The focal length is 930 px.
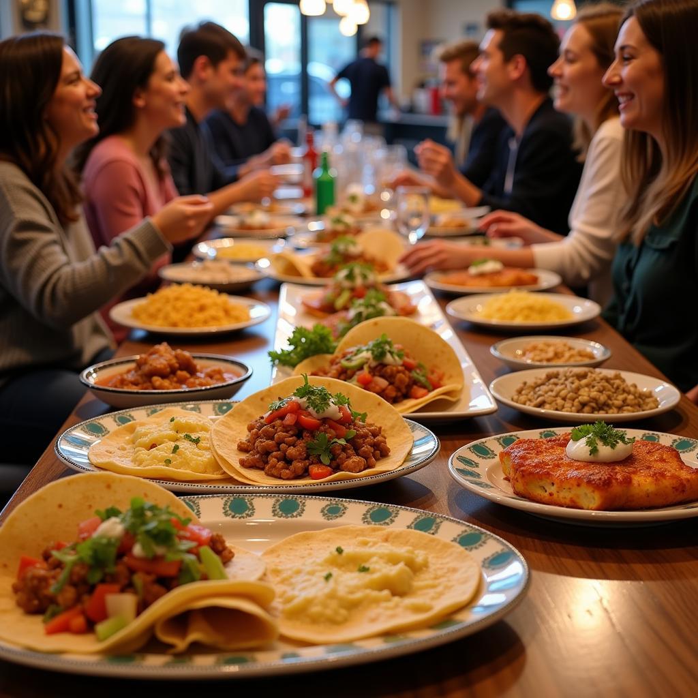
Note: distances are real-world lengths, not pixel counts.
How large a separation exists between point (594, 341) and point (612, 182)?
0.95 metres

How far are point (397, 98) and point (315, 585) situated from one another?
18.6 metres

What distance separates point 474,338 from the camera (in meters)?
2.55

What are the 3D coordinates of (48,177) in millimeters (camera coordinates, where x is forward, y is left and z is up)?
(2898, 937, 535)

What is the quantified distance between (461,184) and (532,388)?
3.07 meters

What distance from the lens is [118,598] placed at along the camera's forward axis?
996 mm

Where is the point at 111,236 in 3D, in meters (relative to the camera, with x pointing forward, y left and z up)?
(3.81, 0.98, 0.46)

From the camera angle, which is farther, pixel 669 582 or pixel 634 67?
pixel 634 67

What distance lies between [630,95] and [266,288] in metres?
1.35

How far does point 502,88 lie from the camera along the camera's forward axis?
15.9 feet

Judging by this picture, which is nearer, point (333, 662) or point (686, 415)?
point (333, 662)

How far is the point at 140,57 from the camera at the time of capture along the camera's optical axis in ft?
13.1

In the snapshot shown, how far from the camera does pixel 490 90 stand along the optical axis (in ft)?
15.9

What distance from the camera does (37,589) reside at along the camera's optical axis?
1045 millimetres

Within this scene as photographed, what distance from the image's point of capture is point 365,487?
1523 millimetres

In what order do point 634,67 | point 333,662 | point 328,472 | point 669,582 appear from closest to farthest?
point 333,662 < point 669,582 < point 328,472 < point 634,67

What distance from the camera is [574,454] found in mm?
1433

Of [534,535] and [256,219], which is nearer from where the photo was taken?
[534,535]

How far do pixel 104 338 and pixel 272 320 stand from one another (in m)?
0.71

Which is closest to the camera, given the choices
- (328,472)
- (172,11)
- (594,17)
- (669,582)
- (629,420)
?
(669,582)

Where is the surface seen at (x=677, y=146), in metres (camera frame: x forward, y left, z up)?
(2.65, -0.94, 0.58)

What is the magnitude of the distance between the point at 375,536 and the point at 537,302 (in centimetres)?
154

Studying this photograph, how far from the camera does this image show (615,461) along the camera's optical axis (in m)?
1.42
